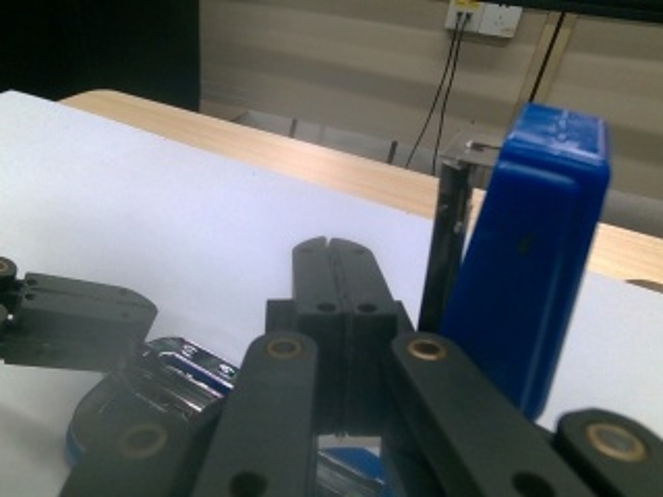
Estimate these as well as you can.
- Estimate how far from the lens the point at [299, 94] is.
- 54.7 in
- Estimate how far from the lens the point at [328, 344] is.
- 2.9 in
- Estimate how far from the lens the point at [587, 34] is.
- 44.2 in
